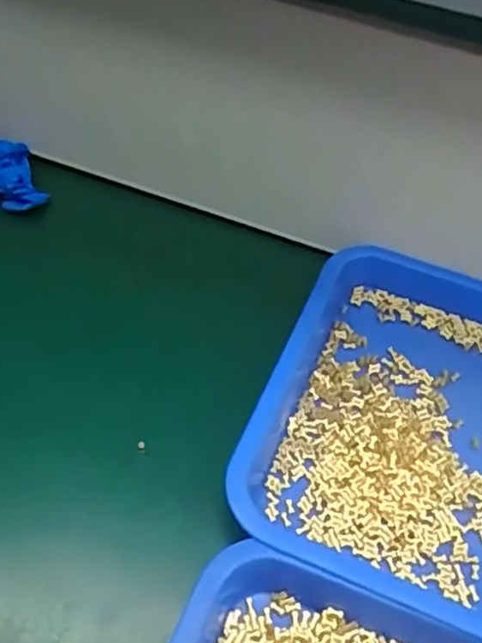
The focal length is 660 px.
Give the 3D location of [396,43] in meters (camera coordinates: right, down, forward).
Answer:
(0.149, -0.266, 0.624)

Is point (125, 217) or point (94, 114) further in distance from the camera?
point (94, 114)

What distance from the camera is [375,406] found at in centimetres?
51.4

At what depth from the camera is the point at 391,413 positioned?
0.510 meters

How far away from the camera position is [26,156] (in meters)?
0.659

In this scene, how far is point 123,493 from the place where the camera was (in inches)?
35.54

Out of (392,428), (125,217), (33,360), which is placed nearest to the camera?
(392,428)

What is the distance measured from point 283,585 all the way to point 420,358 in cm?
22.7

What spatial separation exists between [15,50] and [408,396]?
0.569 meters

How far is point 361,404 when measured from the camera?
0.515 meters

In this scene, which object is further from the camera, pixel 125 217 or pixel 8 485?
pixel 8 485

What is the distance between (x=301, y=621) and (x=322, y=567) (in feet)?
0.115

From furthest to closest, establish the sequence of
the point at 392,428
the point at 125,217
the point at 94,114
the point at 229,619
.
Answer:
1. the point at 94,114
2. the point at 125,217
3. the point at 392,428
4. the point at 229,619

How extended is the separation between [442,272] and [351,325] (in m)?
0.107

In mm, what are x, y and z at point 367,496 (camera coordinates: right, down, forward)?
(89, 122, 463)

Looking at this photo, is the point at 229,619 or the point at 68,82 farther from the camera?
the point at 68,82

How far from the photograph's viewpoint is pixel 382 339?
0.565 metres

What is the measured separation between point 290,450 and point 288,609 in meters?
0.110

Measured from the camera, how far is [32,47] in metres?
0.731

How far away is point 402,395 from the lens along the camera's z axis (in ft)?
1.719

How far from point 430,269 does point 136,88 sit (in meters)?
0.478

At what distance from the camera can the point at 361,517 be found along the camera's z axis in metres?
0.454

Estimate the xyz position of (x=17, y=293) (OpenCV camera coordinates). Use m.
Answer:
(-0.249, -0.032, 0.738)
